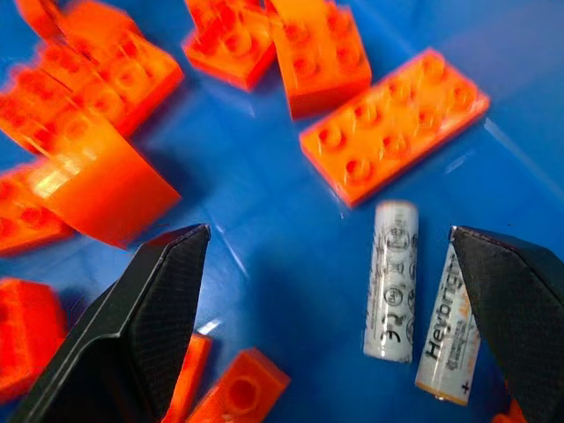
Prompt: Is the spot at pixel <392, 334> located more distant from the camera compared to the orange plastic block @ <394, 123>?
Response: no

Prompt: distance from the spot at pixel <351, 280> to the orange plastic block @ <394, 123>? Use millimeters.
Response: 57mm

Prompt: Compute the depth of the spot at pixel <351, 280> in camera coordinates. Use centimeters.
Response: 11.4cm

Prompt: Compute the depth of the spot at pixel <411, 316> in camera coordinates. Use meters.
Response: 0.103m

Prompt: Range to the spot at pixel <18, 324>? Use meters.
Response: 0.101m

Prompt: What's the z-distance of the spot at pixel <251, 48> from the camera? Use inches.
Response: 5.4in

